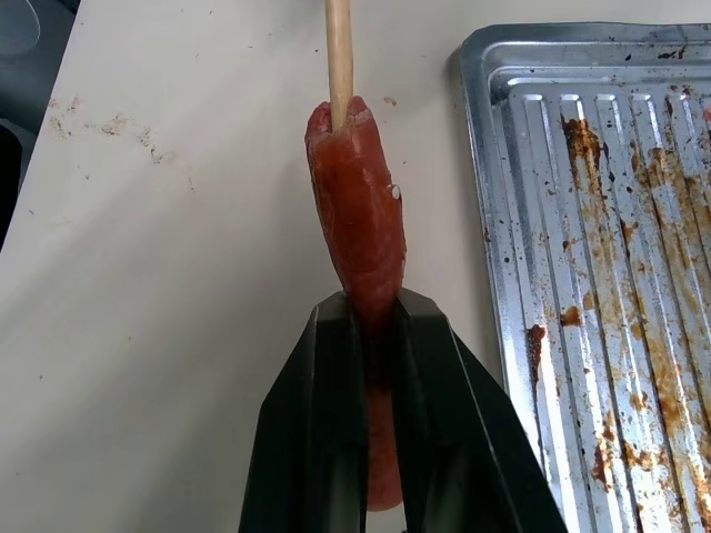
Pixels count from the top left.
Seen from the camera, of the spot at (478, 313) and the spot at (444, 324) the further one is the spot at (478, 313).
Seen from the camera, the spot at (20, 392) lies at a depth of 12 centimetres.
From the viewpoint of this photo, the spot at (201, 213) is 14 centimetres away.
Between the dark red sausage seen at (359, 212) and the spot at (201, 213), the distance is 8 centimetres.
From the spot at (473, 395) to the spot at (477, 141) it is 9 centimetres.
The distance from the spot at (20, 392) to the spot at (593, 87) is 20 centimetres.
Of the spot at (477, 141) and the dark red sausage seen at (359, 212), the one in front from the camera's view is the dark red sausage seen at (359, 212).
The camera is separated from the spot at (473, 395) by 6 centimetres.
